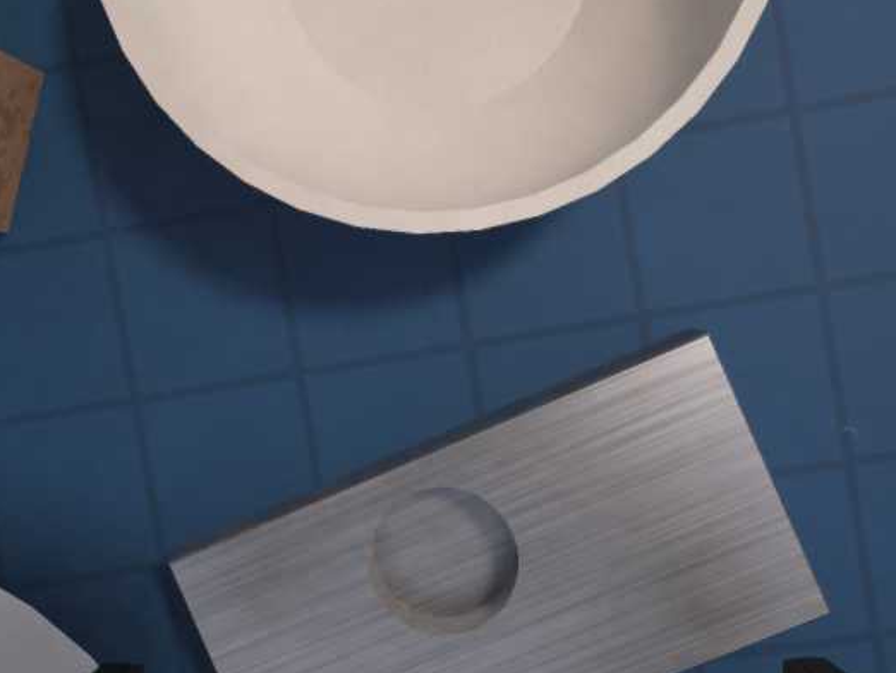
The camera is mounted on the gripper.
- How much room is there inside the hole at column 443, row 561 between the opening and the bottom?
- 0.009 metres
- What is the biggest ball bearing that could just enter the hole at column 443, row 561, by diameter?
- 0.025 metres
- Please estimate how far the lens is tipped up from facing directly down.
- 3 degrees
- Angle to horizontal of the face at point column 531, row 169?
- 59 degrees
